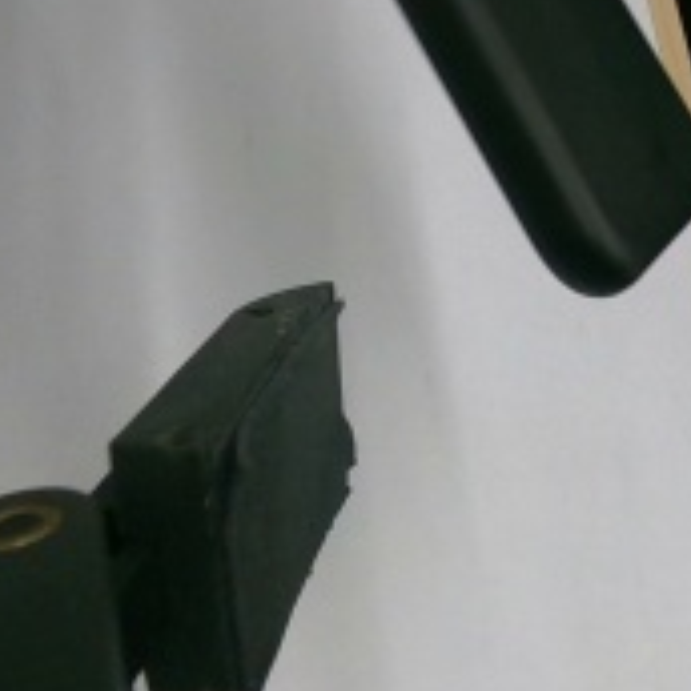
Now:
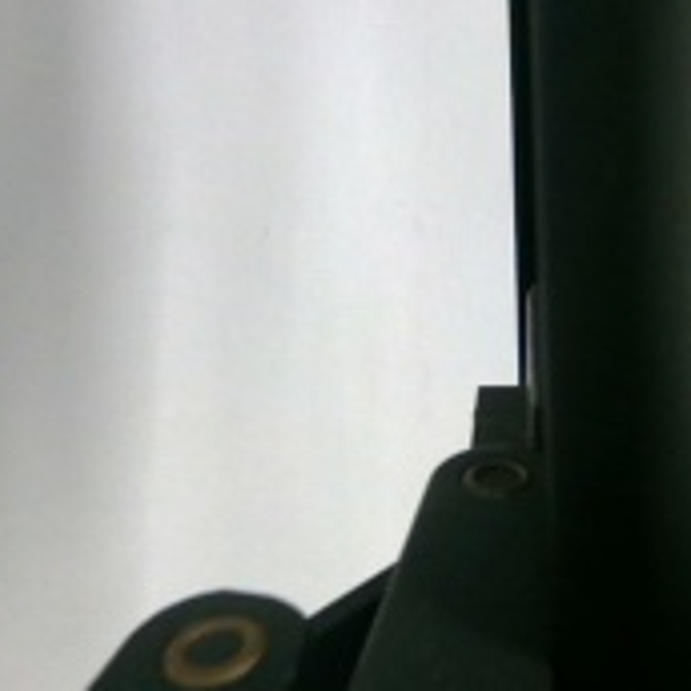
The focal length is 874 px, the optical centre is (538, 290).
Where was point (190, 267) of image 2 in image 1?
[366, 419]
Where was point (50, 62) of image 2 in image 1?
[222, 289]
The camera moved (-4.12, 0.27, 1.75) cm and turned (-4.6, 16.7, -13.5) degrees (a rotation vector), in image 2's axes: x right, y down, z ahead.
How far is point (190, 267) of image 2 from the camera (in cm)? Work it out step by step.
Same point in image 1: (366, 419)
Lens distortion: small
Corrected for the turn = (366, 419) rotated by (4.6, -16.7, 13.5) degrees = (60, 278)
Parallax in x = 60 - 190 = -130 px
Pixels from centre = 60 - 538 = -478 px
Depth = (focal length * move right - pixels from centre * move ahead) / parallax = (874 * (-4.12) - (-478) * 1.75) / (-130) = (-3600.88 - (-836.5)) / (-130) = -2764.38 / (-130) = 21.3 cm
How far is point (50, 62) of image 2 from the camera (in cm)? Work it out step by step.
Same point in image 1: (222, 289)
Lens distortion: small
Corrected for the turn = (222, 289) rotated by (4.6, -16.7, 13.5) degrees = (-92, 92)
Parallax in x = -92 - 50 = -142 px
Pixels from centre = -92 - 538 = -630 px
Depth = (focal length * move right - pixels from centre * move ahead) / parallax = (874 * (-4.12) - (-630) * 1.75) / (-142) = (-3600.88 - (-1102.5)) / (-142) = -2498.38 / (-142) = 17.6 cm
